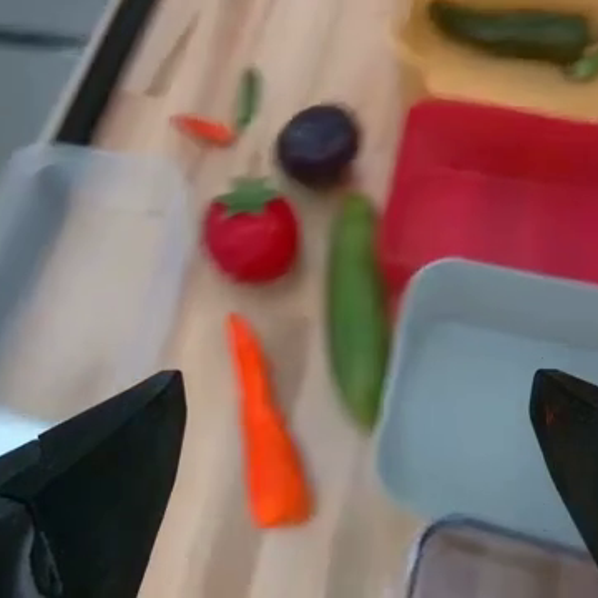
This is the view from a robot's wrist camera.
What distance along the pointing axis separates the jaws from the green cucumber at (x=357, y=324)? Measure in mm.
216
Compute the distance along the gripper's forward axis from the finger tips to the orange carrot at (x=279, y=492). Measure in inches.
6.1
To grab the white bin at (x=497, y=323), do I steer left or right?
right
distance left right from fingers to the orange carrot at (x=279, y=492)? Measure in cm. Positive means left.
2.8
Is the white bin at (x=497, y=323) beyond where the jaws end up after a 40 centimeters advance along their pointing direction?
no
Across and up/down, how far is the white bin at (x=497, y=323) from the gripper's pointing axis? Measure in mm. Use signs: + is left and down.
[-112, 76]
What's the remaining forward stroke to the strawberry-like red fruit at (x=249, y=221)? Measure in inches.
9.6
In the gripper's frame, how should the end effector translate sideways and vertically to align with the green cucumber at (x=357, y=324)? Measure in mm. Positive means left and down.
[-19, 71]
